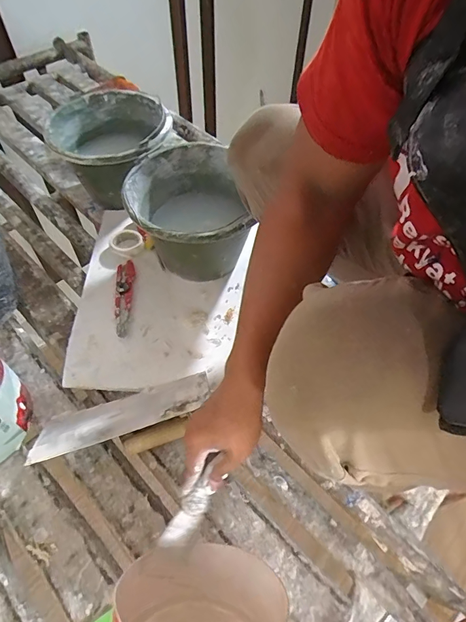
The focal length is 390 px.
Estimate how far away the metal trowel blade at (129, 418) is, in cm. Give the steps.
Edge pixels: (34, 444), (210, 388)
Physical span parallel to the image plane ≈ 27.9 cm
Span in pixels = √((210 − 34)² + (444 − 388)²) = 185 px
Distance = focal length × physical span ÷ span in pixels = 390 × 27.9 ÷ 185 = 58.8 cm
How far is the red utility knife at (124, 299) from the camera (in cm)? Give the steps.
Edge pixels: (128, 259), (121, 338)
Physical span parallel to the image plane ≈ 14.9 cm
Span in pixels = √((128 − 121)² + (338 − 259)²) = 79 px
Distance = focal length × physical span ÷ span in pixels = 390 × 14.9 ÷ 79 = 73.6 cm
